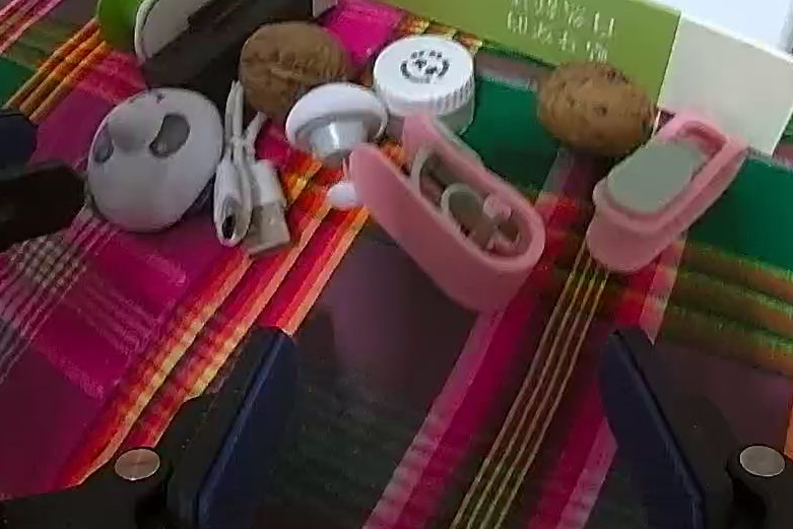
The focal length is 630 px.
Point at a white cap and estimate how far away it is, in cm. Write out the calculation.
Pixel: (420, 75)
Opposite edges: (374, 67), (474, 88)
Apparent size = sqrt((474 - 374)^2 + (88 - 67)^2) = 102 px
True size ≈ 2.7 cm
Distance = focal length * true size / apparent size = 630 * 2.7 / 102 = 16.7 cm
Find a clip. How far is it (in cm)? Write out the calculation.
Pixel: (459, 221)
Opposite edges: (406, 250), (487, 169)
Apparent size = sqrt((487 - 406)^2 + (250 - 169)^2) = 115 px
True size ≈ 2.5 cm
Distance = focal length * true size / apparent size = 630 * 2.5 / 115 = 13.7 cm
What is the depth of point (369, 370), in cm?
13.2
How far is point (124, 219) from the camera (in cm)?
15.2
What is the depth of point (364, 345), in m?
0.136
